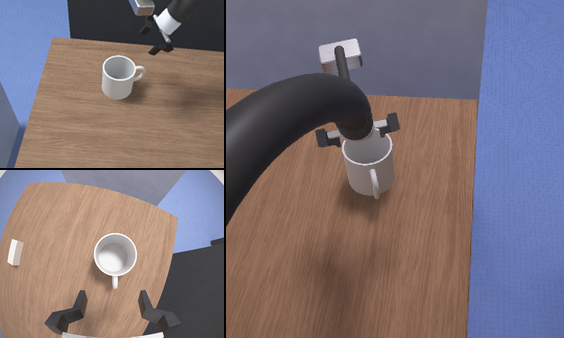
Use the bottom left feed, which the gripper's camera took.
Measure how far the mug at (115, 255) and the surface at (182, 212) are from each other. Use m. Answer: 1.405 m
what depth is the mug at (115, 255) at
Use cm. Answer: 28.6 cm
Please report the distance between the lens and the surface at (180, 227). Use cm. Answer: 105.5 cm
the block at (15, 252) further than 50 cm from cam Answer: no
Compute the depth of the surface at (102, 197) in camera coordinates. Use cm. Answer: 30.8 cm
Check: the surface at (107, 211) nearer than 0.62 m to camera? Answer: yes
